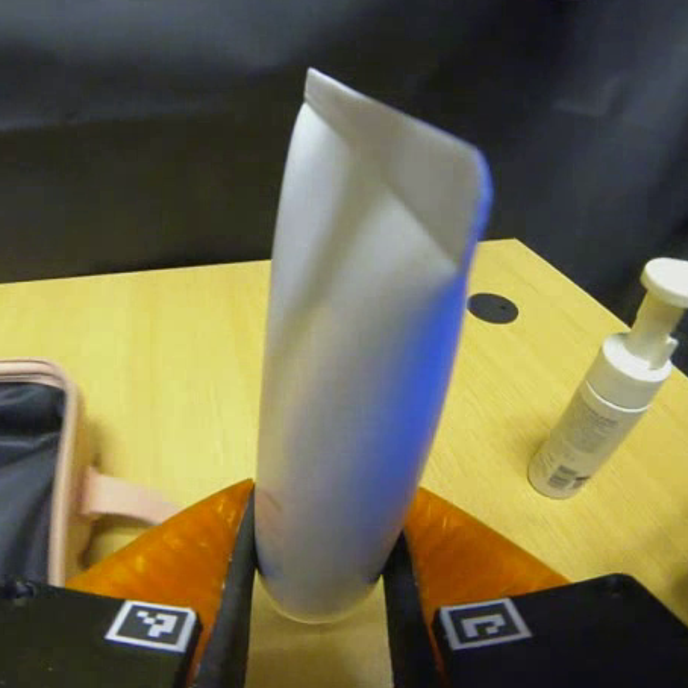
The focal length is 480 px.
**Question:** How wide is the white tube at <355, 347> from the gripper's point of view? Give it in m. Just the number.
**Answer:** 0.035

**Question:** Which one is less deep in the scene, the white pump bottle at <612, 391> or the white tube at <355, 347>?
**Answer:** white tube

